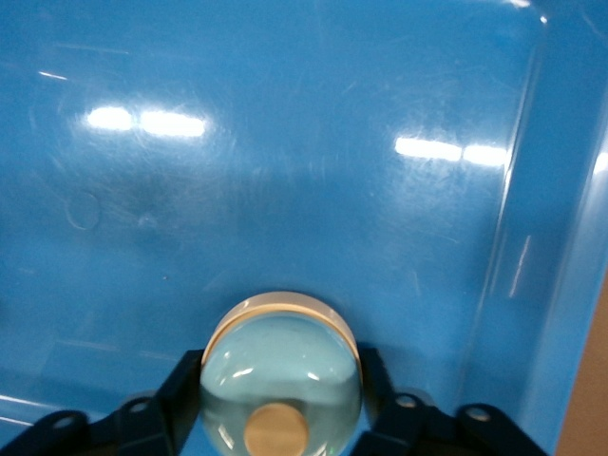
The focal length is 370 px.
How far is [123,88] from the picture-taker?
151 mm

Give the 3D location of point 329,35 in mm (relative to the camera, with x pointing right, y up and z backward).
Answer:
(9, 75, -141)

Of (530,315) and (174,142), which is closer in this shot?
(530,315)

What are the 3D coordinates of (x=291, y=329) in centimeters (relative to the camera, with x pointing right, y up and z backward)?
(-0.5, -3.5, -12.8)

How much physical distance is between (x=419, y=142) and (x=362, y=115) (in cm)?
2.5

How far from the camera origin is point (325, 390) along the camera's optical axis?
12.2cm

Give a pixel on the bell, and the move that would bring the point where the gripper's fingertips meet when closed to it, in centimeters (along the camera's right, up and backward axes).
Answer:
[281, 376], offset (0.3, 1.1, 4.4)

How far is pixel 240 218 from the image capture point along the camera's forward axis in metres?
0.154

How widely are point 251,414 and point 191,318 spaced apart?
0.191 feet

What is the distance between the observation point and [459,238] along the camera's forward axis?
147 mm

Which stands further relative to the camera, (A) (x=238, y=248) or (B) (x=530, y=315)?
(A) (x=238, y=248)

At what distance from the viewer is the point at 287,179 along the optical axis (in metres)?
0.150

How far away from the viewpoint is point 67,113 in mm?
154

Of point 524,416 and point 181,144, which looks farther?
point 181,144

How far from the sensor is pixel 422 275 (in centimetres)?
15.1

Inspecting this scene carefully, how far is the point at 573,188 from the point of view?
118mm

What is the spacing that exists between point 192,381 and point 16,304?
101mm

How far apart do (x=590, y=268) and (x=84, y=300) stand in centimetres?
19.9
